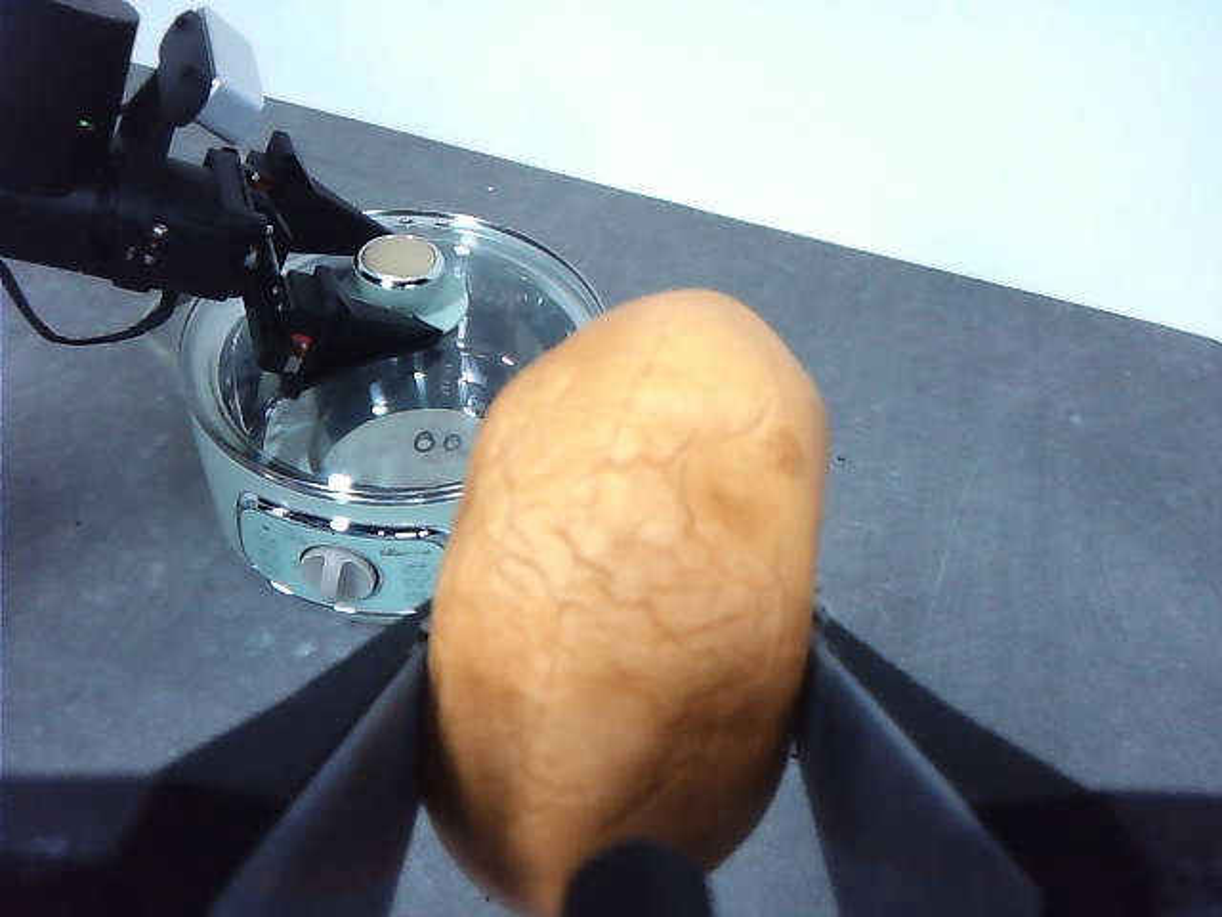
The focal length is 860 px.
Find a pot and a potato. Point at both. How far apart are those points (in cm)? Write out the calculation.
Pot: at (365, 518), depth ~ 42.1 cm
Potato: at (631, 595), depth ~ 9.4 cm
Offset in the image plane ~ 12.9 cm
Depth offset = 42.1 - 9.4 = 32.7 cm
Straight-line distance = sqrt(offset in the image plane**2 + depth offset**2) = sqrt(12.9**2 + 32.7**2) = 35.2 cm
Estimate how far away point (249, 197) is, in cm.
41.0
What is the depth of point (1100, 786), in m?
0.506
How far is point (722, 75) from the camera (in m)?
0.769
